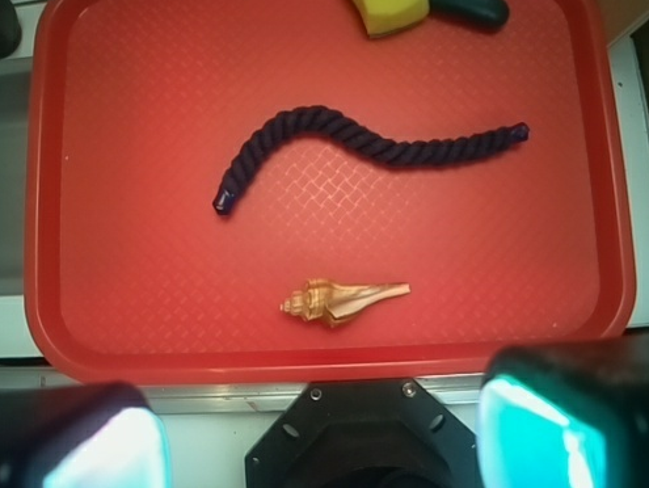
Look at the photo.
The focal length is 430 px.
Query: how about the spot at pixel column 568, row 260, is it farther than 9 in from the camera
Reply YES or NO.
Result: YES
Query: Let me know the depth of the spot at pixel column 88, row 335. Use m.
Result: 0.292
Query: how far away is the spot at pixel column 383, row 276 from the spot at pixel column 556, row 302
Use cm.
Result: 12.3
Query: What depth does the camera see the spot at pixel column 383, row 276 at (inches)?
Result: 11.6
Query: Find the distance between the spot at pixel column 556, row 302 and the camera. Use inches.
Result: 11.6
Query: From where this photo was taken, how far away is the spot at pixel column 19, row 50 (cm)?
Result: 32.2
